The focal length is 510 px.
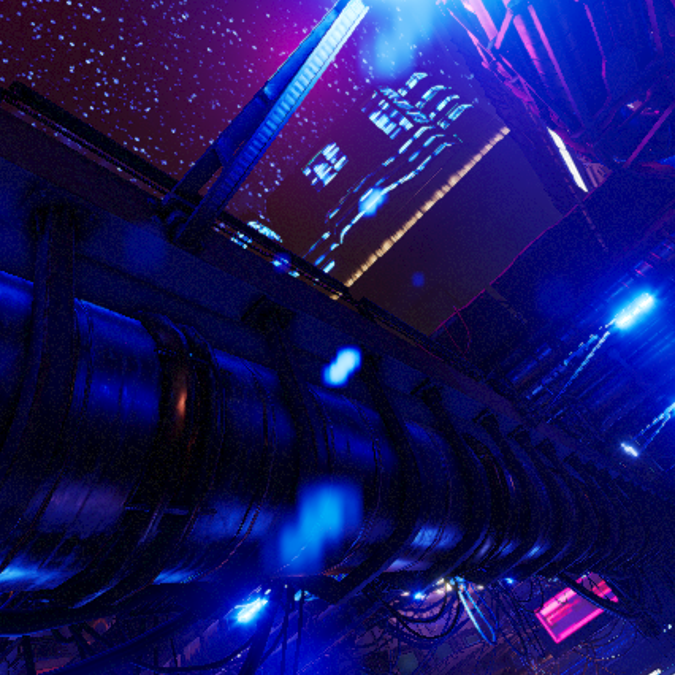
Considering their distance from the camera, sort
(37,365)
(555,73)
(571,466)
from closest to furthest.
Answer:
1. (37,365)
2. (555,73)
3. (571,466)

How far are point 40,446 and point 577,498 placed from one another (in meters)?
9.94

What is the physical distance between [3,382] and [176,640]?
1208 inches

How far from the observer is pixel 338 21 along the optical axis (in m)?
3.51

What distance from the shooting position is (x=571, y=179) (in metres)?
55.9

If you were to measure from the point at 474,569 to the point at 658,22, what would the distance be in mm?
10856

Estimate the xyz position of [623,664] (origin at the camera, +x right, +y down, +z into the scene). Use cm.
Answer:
(3282, 3677, 6194)

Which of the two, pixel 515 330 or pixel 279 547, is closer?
pixel 279 547

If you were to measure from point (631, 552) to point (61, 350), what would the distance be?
49.1ft

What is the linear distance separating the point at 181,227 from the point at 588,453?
12.8m

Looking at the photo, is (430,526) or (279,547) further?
(430,526)

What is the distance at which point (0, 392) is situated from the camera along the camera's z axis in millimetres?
2509

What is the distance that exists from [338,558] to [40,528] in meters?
2.70

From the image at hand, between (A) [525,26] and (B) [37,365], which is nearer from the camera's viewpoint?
(B) [37,365]

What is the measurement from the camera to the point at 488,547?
22.1 feet

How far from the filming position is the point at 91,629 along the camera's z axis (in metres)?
5.41

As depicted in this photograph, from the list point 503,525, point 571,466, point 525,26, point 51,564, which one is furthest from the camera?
point 571,466

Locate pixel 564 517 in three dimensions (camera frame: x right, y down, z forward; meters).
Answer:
(3.75, 2.89, 8.64)

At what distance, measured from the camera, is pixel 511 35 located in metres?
10.5

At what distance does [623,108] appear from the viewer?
11735mm

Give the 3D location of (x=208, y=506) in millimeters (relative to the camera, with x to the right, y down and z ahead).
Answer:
(-819, 1049, 3458)

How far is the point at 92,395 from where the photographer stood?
286 cm

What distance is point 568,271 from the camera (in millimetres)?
19688
